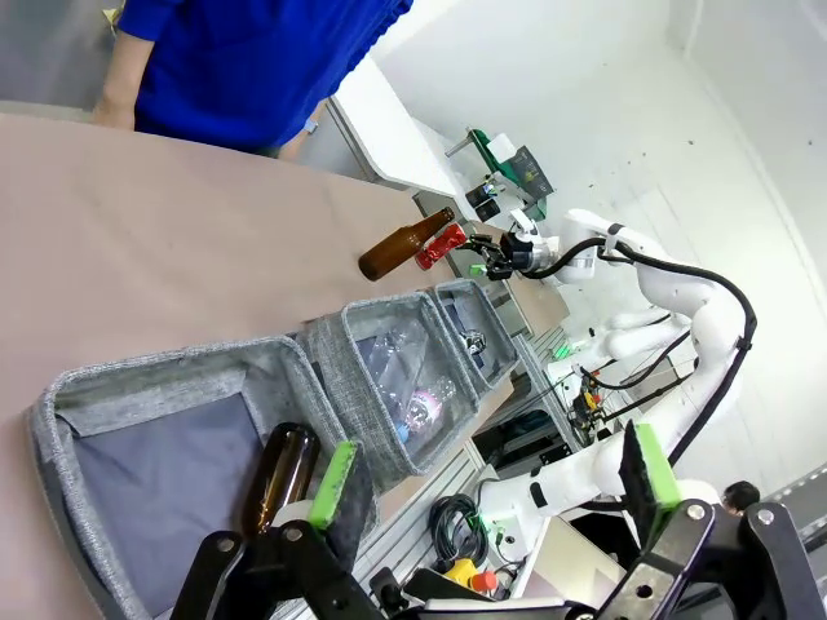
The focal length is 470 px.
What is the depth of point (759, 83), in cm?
207.2
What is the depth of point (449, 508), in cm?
88.7
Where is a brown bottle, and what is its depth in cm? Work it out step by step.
Location: (401, 246)
Opposite edges: (363, 272), (451, 211)
Apparent size = sqrt((451 - 363)^2 + (272 - 211)^2) = 107 px
Physical size: about 19.1 cm
Distance = focal length * physical size / apparent size = 470 * 19.1 / 107 = 83.9 cm
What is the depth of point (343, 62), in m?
0.717
